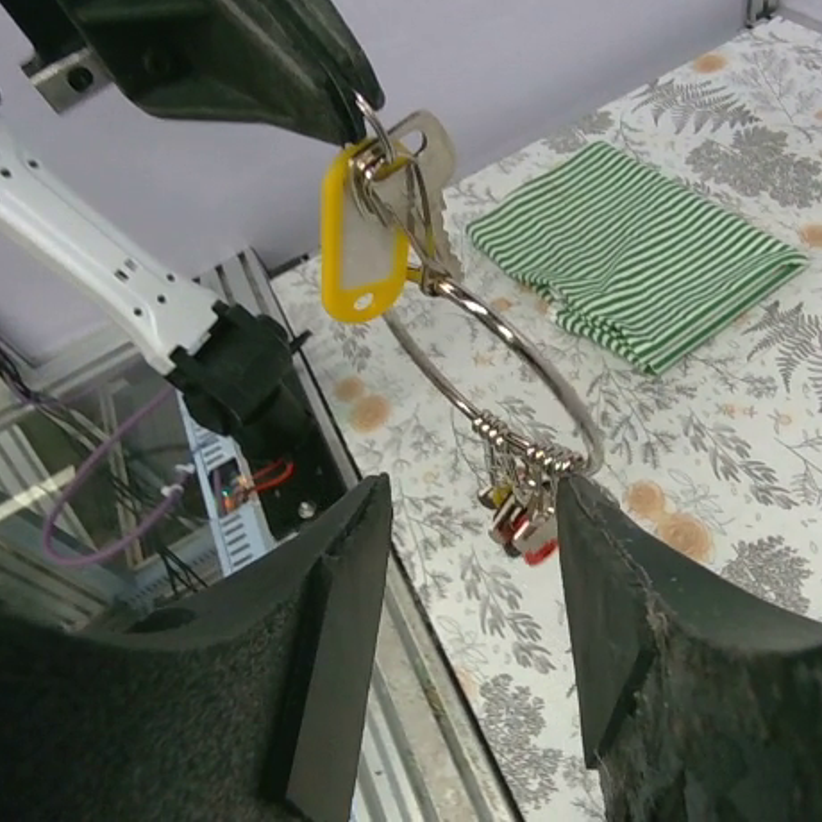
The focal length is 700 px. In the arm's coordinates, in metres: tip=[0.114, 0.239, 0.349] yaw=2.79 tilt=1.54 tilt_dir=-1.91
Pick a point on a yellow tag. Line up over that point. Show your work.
Yellow tag: at (361, 251)
Where the gripper would land: (626, 779)
Gap right in the picture ≈ -0.016 m
Gap up in the picture ≈ 0.041 m
Picture right, in the arm's axes = (cos(yaw), sin(yaw)) = (cos(2.79), sin(2.79)) = (-0.939, 0.344)
Picture up, in the arm's axes = (-sin(yaw), cos(yaw)) = (-0.344, -0.939)
Move = gap right × picture right + gap up × picture up = -0.016 × (-0.939, 0.344) + 0.041 × (-0.344, -0.939) = (0.001, -0.044) m
Target = tip + move = (0.114, 0.239) + (0.001, -0.044) = (0.115, 0.195) m
Distance to move = √(0.001² + (-0.044)²) = 0.044 m
Lined up before moving (within 0.02 m)? 0.044 ≥ 0.02, so no
